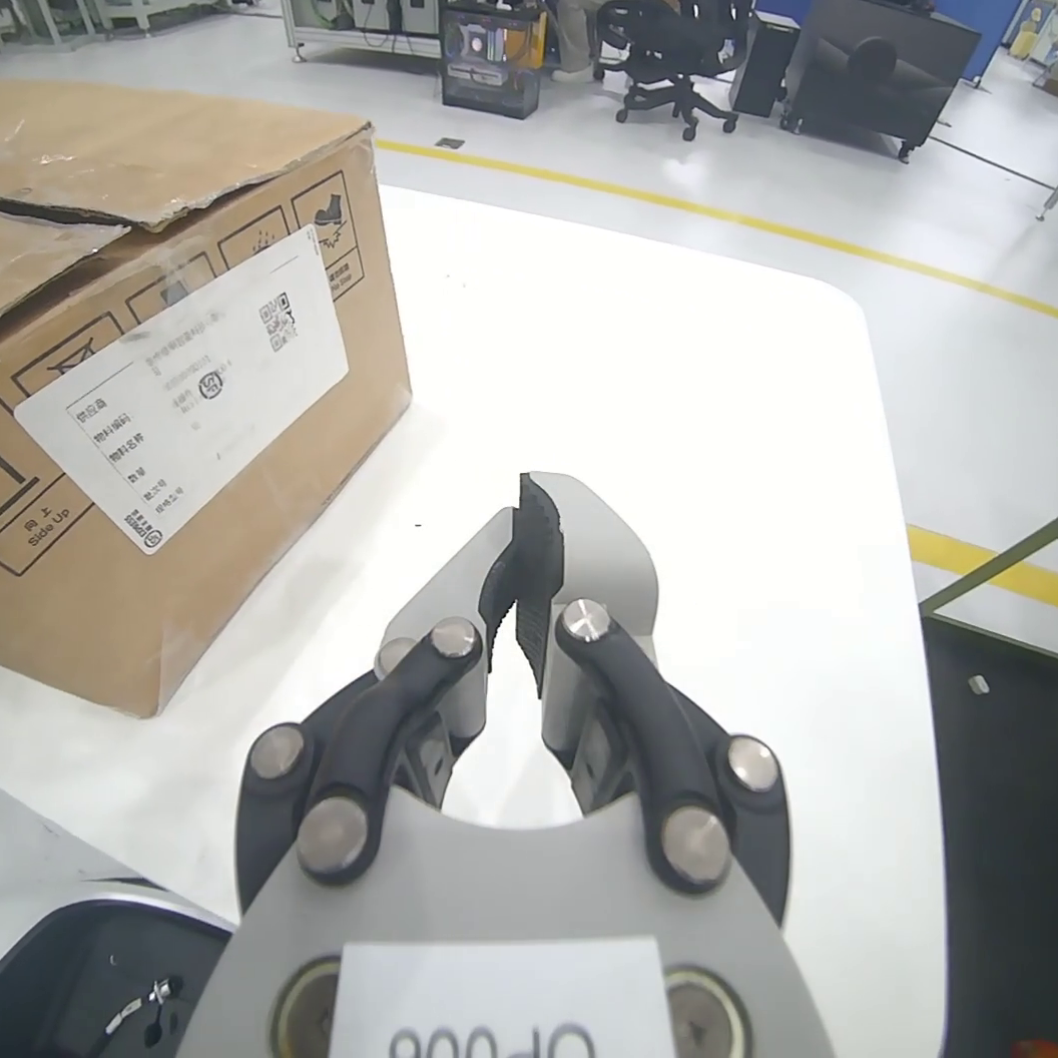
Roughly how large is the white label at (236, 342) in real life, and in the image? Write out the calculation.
Actual size ≈ 13.0 cm
Edges: (79, 485), (323, 265)
Size in pixels = √((323 − 79)² + (485 − 265)²) = 329 px
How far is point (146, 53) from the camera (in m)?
2.794
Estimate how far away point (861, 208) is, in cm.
208.1
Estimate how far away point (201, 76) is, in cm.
251.4
